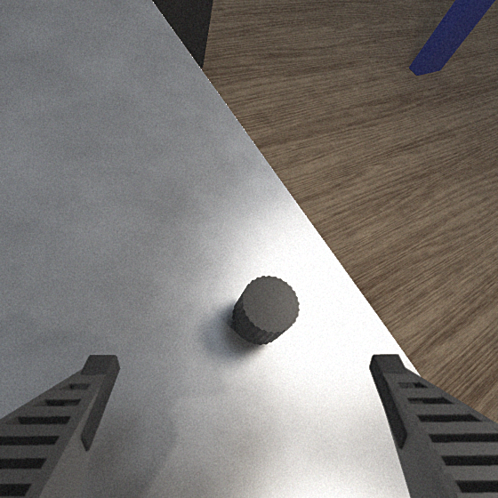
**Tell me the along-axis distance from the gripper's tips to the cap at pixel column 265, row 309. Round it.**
Approximately 2 inches.

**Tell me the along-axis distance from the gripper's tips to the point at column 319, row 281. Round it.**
Approximately 4 inches.

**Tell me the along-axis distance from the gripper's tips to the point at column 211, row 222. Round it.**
Approximately 5 inches.

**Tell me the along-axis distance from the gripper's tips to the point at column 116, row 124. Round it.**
Approximately 7 inches.

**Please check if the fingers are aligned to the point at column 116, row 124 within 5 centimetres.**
No.

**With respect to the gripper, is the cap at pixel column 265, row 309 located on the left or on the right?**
Right.

